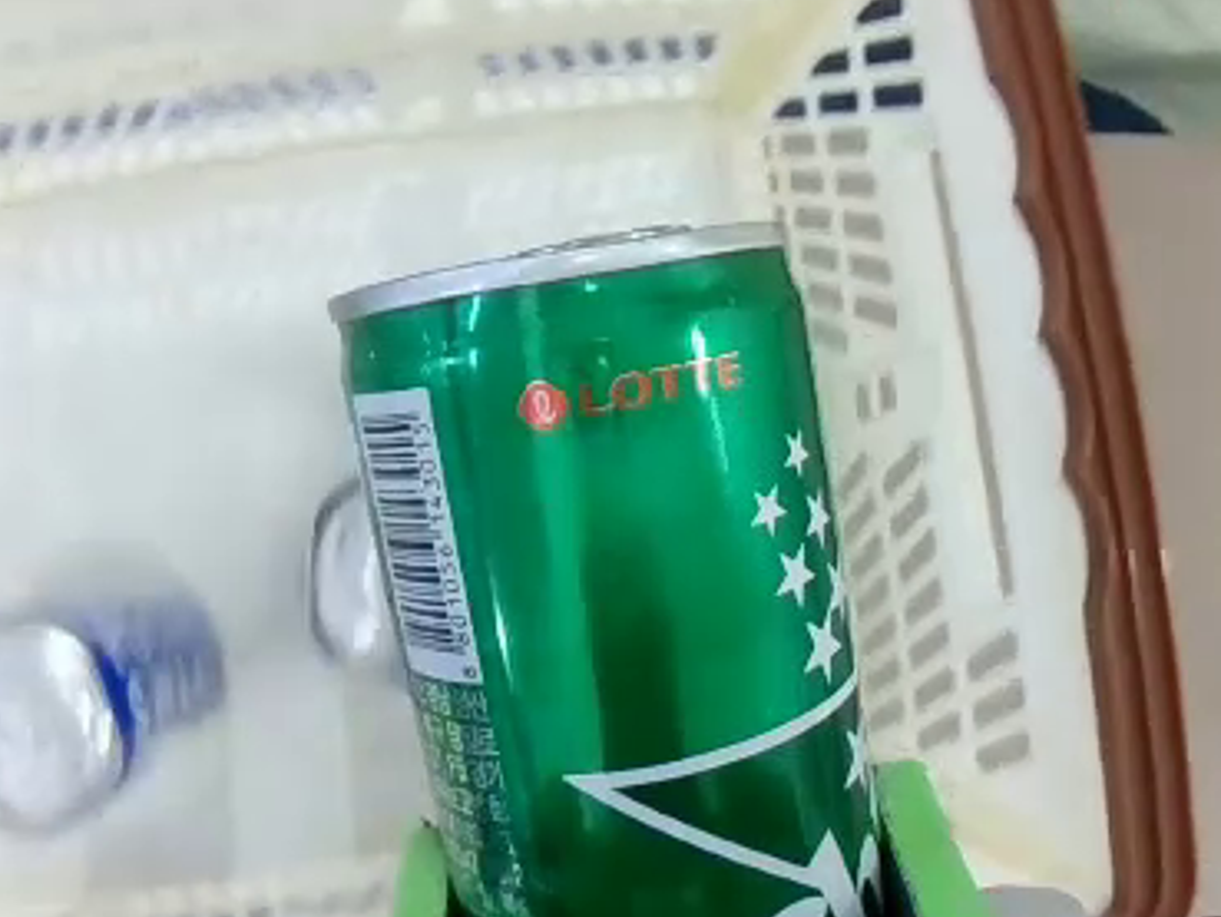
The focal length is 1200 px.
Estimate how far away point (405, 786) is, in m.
0.381
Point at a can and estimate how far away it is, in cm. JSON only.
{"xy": [584, 418], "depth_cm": 10.6}
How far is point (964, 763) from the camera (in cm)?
29.2
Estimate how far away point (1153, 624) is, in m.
0.214
